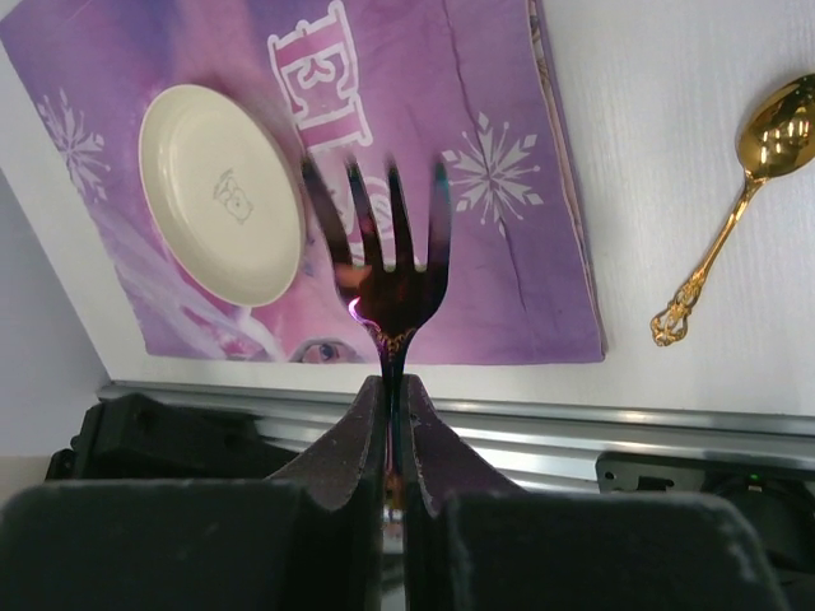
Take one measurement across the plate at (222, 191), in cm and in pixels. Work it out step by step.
Real span ≈ 19.6 cm
Edges: (169, 89), (274, 300)
Span in pixels = √((274 - 169)² + (300 - 89)²) = 236 px
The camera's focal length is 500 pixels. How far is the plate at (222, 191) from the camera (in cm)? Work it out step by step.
Distance from the camera = focal length × real span / span in pixels = 500 × 19.6 / 236 = 41.5 cm
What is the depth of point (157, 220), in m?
0.496
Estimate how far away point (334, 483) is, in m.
0.071
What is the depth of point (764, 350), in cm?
29.1
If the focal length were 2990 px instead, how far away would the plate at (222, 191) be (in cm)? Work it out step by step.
Distance from the camera = focal length × real span / span in pixels = 2990 × 19.6 / 236 = 248.3 cm
